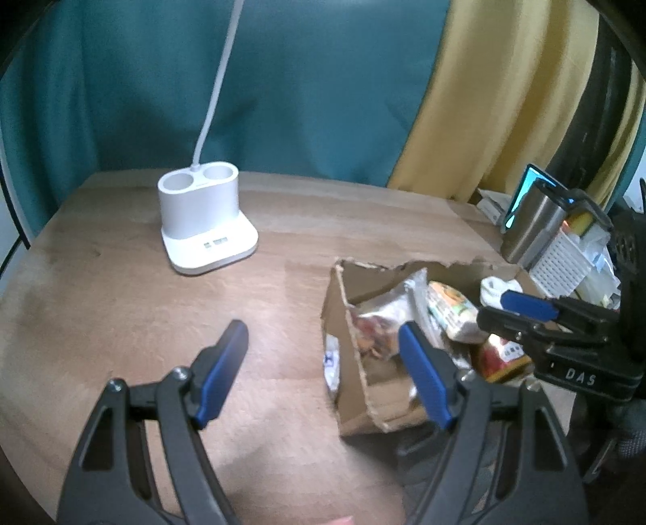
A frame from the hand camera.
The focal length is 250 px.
From the viewpoint of this photo, the spot at (416, 367) is 3.4 inches away.
In this photo, of the spot at (328, 322) and the spot at (281, 201), the more distant one is the spot at (281, 201).
The camera's distance to the spot at (527, 346) comes out to 4.3 inches.
The camera's distance to the spot at (377, 464) comes out to 5.3 inches.
Looking at the spot at (307, 119) and the spot at (355, 459), the camera sits closer to the spot at (355, 459).
The distance from the spot at (377, 464) to the spot at (416, 367) is 4.6 inches.
The spot at (328, 322) and the spot at (307, 119) are 12.1 inches apart.
